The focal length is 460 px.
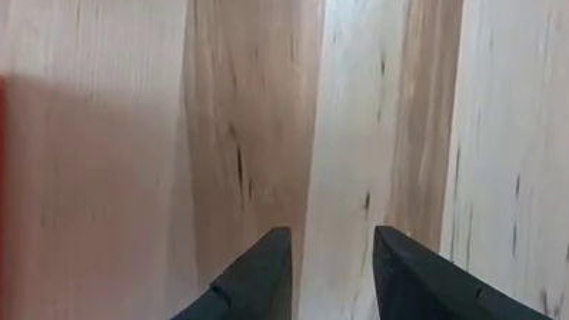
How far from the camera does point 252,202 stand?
150mm

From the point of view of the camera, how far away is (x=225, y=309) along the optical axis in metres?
0.067

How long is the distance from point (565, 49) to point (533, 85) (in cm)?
1.5

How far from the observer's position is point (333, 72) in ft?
0.490

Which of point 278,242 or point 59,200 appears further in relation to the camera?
point 59,200

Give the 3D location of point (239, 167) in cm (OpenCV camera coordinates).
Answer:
(-1.4, 0.3, 15.0)

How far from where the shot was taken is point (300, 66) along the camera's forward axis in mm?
150

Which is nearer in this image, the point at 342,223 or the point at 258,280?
the point at 258,280

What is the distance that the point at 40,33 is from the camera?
0.151m

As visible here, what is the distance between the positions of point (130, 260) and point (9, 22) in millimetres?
86

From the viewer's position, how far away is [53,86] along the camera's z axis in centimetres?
15.1

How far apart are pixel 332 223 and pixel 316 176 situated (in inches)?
0.64

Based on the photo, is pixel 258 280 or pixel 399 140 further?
pixel 399 140

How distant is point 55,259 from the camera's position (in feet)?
0.497

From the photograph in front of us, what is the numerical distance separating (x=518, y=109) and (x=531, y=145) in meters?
0.012

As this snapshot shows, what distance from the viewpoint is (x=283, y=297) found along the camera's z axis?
84mm

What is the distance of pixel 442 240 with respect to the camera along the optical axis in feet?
0.490

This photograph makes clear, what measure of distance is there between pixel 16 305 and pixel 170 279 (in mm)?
52

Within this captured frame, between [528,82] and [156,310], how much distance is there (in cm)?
14.2

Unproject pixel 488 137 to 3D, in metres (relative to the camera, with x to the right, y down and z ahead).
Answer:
(0.066, -0.007, 0.149)

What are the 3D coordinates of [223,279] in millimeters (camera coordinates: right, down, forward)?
(-10, 20, 77)
